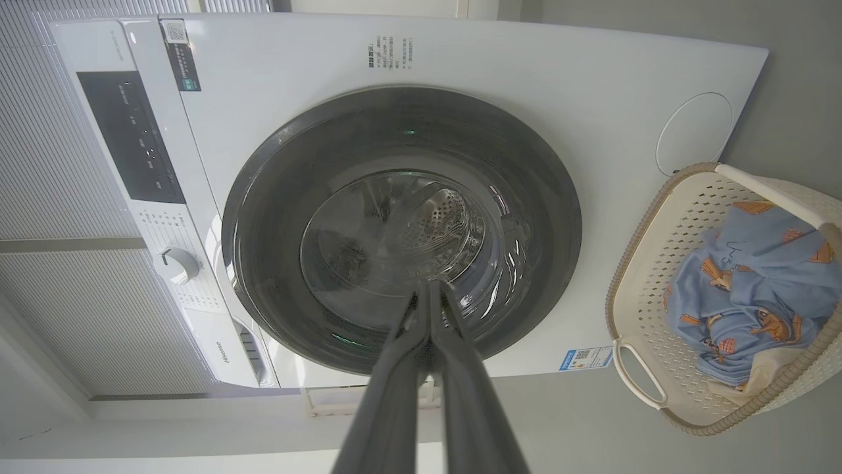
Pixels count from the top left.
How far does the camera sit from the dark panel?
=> Around 344 mm
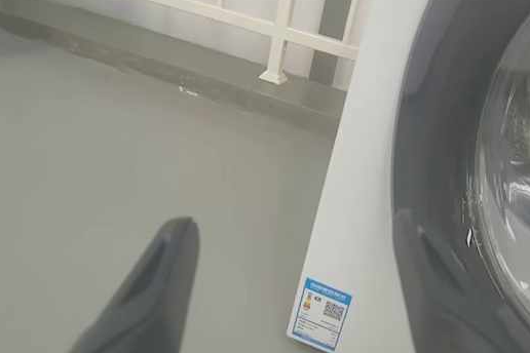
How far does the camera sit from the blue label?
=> Around 658 mm
